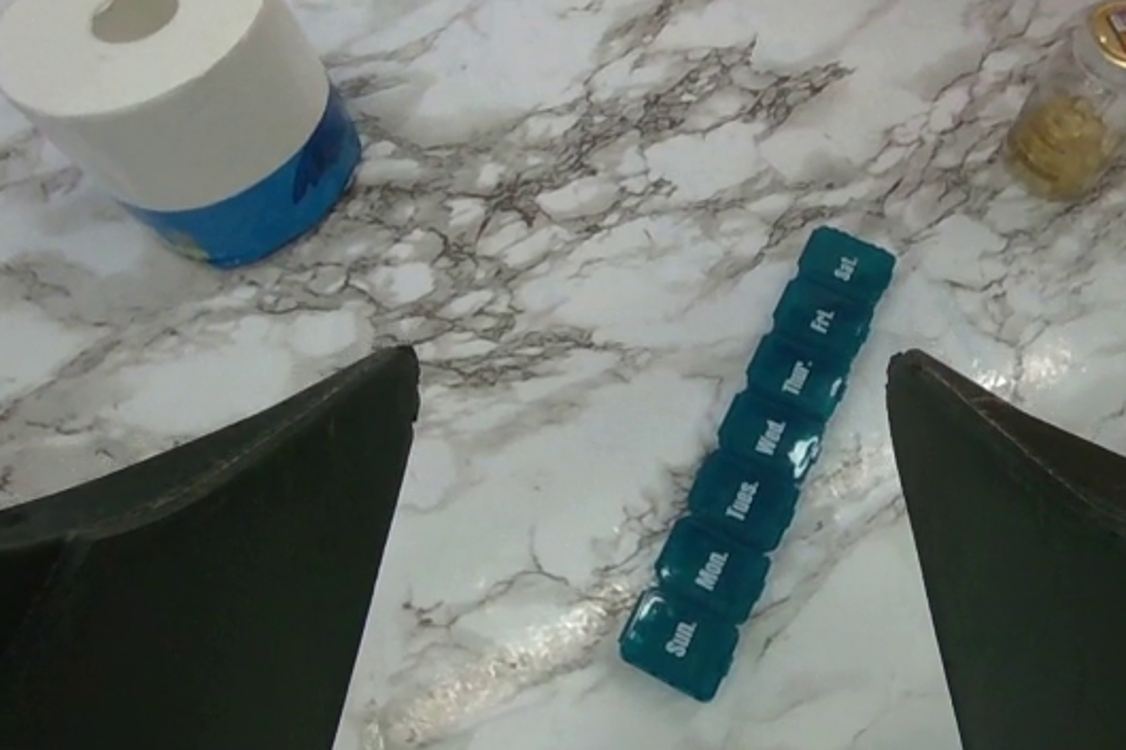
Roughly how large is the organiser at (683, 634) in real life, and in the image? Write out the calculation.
True size: about 19.7 cm
Edge pixels: (661, 680), (867, 246)
Size in the image = sqrt((867 - 661)^2 + (680 - 246)^2) = 480 px
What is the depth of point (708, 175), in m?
0.42
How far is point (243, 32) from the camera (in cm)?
32.6
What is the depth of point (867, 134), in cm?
43.4
